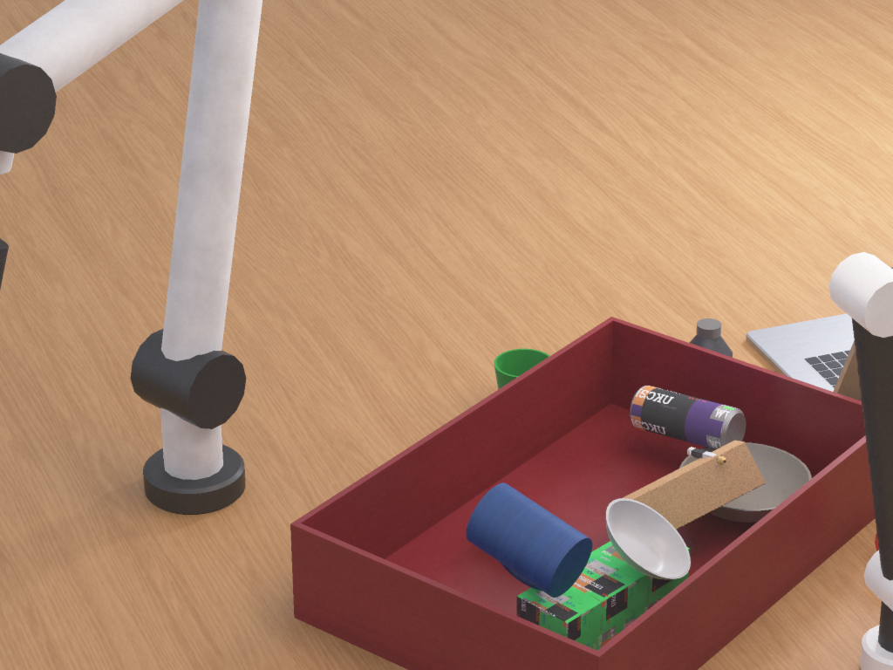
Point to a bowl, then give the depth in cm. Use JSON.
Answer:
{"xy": [646, 540], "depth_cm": 270.1}

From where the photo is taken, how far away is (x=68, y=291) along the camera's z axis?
3.424 metres

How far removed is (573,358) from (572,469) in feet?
0.448

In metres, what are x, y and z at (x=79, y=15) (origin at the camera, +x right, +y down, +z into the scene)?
(-0.371, -0.323, 2.543)

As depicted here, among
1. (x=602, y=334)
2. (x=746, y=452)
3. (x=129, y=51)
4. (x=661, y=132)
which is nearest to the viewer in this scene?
(x=746, y=452)

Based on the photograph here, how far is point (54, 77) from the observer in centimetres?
251.4

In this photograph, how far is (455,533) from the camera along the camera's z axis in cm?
287.2

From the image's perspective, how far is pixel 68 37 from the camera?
2526 mm

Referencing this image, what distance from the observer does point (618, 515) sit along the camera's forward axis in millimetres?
2690

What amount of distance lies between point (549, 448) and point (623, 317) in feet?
1.192

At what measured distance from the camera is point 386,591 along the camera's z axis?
2617mm

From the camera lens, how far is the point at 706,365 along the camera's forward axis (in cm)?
301.4

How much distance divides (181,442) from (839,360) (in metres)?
0.870

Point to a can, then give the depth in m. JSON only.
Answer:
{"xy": [686, 418], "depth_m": 2.944}

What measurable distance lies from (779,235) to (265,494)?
3.192 ft

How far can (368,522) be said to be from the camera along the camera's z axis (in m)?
2.778

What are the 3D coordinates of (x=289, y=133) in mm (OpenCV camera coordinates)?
(-244, -313, 3900)

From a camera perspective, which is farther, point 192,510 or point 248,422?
point 248,422

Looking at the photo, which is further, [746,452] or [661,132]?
[661,132]
